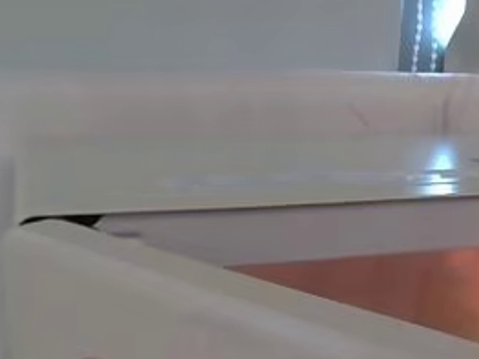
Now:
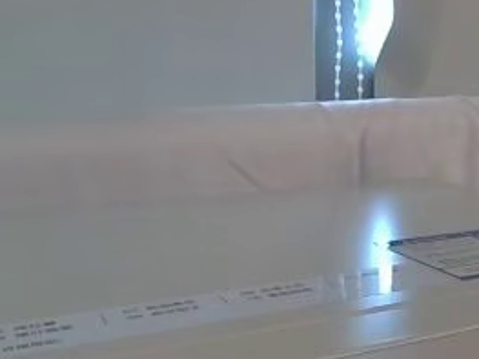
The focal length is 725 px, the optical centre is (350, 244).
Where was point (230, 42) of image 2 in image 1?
[336, 23]
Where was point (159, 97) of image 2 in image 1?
[280, 63]
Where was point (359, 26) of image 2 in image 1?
[436, 15]
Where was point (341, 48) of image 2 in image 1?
[420, 32]
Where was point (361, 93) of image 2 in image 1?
[434, 68]
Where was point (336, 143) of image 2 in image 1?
[427, 103]
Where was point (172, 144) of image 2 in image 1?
[317, 97]
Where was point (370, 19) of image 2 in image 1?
[445, 10]
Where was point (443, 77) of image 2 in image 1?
out of view
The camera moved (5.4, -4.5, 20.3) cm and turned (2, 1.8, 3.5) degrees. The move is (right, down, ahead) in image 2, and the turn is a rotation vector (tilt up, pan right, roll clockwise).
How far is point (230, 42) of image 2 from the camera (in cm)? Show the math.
Same point in image 1: (336, 23)
Lens distortion: small
Without the rotation = (336, 23) rotated by (-2, -1.8, -3.5) degrees = (301, 52)
Shift in x = 301 - 230 = 71 px
Pixels from centre = 301 - 350 = -49 px
Depth = (focal length * move right - pixels from centre * move ahead) / shift = (725 * 5.4 - (-49) * 20.3) / 71 = (3915 - (-994.7)) / 71 = 4909.7 / 71 = 69.2 cm
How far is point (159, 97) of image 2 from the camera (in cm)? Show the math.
Same point in image 1: (280, 63)
Lens distortion: small
Without the rotation = (280, 63) rotated by (-2, -1.8, -3.5) degrees = (247, 94)
Shift in x = 247 - 159 = 88 px
Pixels from centre = 247 - 350 = -103 px
Depth = (focal length * move right - pixels from centre * move ahead) / shift = (725 * 5.4 - (-103) * 20.3) / 88 = (3915 - (-2090.9)) / 88 = 6005.9 / 88 = 68.2 cm
